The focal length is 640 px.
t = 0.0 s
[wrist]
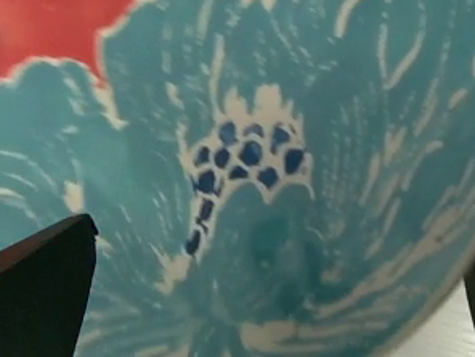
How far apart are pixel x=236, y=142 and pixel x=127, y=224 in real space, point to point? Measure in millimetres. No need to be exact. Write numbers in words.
Forty-two millimetres
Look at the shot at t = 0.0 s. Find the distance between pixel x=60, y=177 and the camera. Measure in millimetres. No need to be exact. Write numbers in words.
Two hundred two millimetres
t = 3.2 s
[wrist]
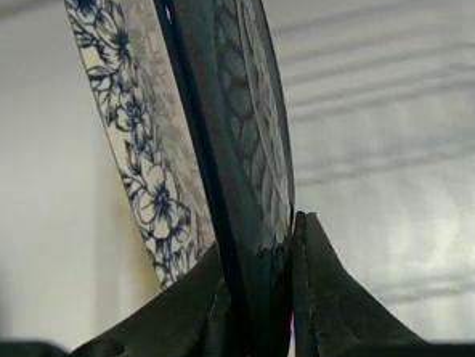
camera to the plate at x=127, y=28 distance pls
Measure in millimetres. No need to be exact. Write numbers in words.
Two hundred thirty-three millimetres
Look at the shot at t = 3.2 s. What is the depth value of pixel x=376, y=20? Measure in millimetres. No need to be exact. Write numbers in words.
Five hundred seventy-four millimetres
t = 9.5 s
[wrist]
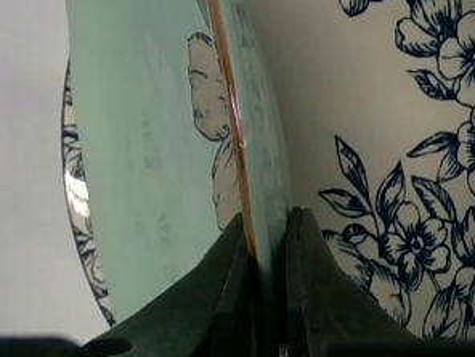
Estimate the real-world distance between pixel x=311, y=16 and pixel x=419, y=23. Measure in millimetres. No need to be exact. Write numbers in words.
Forty-three millimetres
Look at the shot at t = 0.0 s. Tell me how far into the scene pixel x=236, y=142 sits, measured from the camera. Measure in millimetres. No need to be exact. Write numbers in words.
One hundred seventy-two millimetres
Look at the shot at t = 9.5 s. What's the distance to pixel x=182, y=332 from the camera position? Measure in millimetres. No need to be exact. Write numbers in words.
Eighty-two millimetres
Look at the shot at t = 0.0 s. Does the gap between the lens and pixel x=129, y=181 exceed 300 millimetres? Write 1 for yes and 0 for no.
0
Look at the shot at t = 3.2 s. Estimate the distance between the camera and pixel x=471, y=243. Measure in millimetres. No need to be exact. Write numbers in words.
Four hundred seventy-eight millimetres
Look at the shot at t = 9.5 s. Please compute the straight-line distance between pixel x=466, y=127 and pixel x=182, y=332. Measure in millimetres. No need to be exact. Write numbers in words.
One hundred twenty-five millimetres
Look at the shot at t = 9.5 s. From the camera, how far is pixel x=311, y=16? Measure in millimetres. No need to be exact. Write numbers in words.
Two hundred seventeen millimetres
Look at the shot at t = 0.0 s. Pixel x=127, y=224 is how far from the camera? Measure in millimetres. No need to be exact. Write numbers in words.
One hundred eighty-seven millimetres
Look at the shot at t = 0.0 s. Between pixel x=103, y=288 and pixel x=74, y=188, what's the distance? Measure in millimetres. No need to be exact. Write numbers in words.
Thirty-three millimetres
